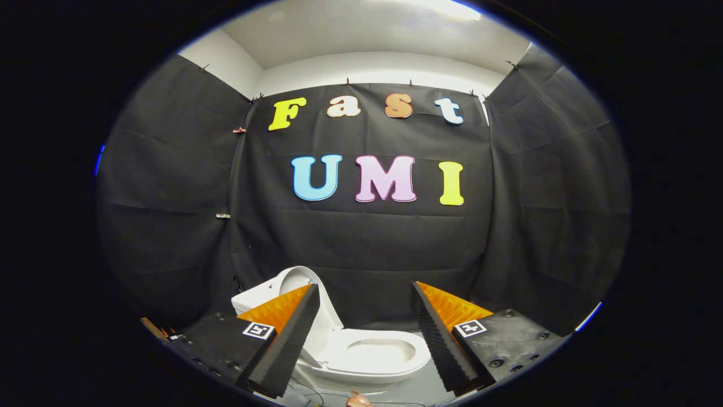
[INFO] the spot at x=327, y=205 depth: 1.026 meters
[INFO] deeper object, the spot at x=260, y=101 vs the spot at x=373, y=189: the spot at x=260, y=101
[INFO] the spot at x=266, y=267 depth value: 1.017 meters
[INFO] est. distance the spot at x=327, y=205 to the spot at x=374, y=77: 1.364 meters
[INFO] measured depth of the spot at x=374, y=77: 1.225 meters
